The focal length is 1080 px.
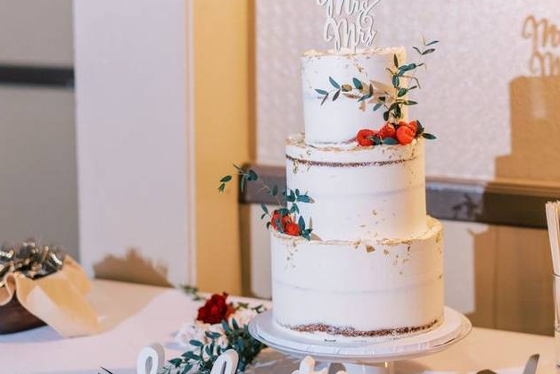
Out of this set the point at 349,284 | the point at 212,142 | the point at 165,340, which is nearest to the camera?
the point at 349,284

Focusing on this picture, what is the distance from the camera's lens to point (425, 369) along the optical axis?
1.67 meters

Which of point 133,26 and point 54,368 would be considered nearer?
point 54,368

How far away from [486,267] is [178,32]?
0.76 meters

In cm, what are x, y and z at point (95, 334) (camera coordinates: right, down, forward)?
(-32, 25, 185)

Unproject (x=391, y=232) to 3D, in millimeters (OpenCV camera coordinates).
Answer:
(156, 64, 1514)

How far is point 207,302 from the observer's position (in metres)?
1.82

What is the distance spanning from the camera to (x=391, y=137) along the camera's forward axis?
1.50 m

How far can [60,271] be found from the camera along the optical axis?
6.32ft

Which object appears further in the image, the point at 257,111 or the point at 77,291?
the point at 257,111

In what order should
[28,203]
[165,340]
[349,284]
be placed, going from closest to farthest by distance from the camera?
1. [349,284]
2. [165,340]
3. [28,203]

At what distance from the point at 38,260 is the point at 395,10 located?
2.76 ft

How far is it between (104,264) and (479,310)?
0.77 metres

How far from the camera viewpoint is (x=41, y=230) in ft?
10.4

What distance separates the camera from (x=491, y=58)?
207 cm

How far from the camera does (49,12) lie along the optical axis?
3054mm

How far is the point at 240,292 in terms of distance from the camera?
93.9 inches

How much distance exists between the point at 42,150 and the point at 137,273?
1057mm

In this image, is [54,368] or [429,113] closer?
[54,368]

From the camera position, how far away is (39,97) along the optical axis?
3.11 m

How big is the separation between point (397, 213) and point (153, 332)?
22.3 inches

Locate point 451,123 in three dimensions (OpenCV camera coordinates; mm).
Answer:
(340, -125, 2126)

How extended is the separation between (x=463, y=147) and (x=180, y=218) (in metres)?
0.58
